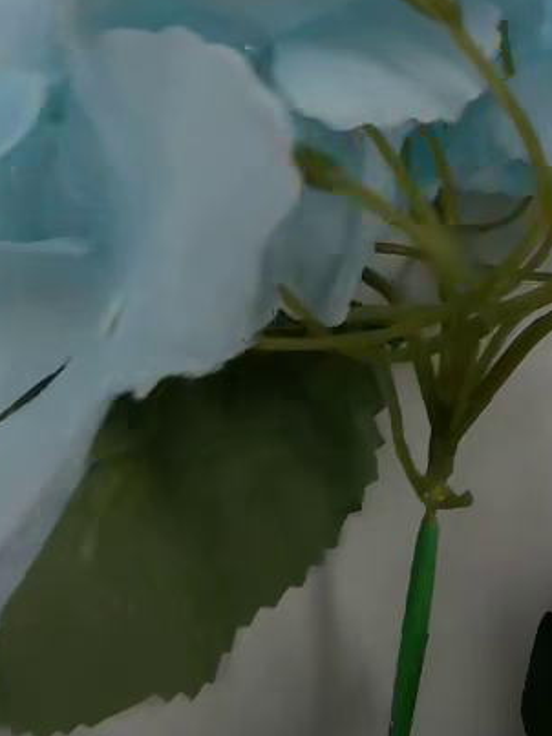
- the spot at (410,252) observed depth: 14.3 centimeters
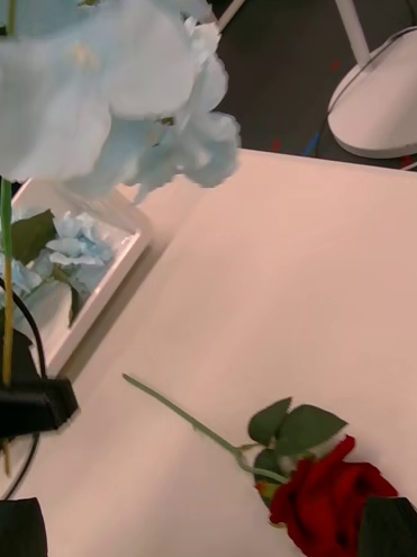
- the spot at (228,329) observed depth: 49.8 centimeters
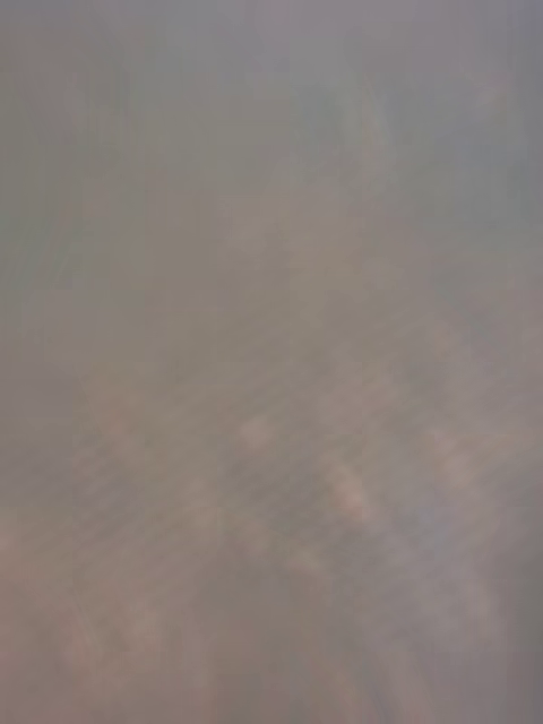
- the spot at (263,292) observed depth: 21.5 centimeters
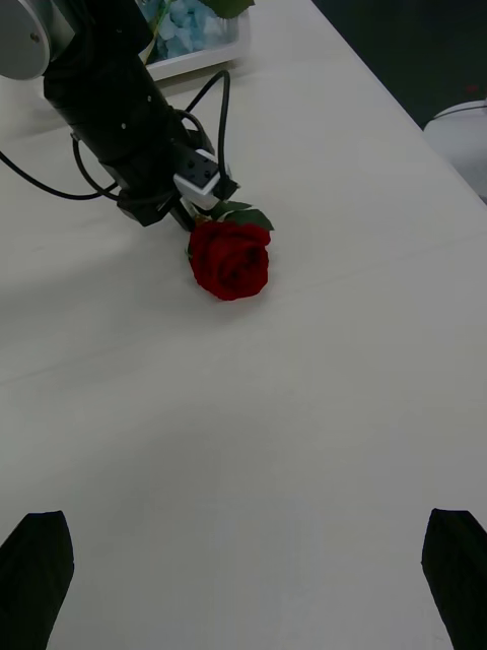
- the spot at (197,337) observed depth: 42.6 centimeters
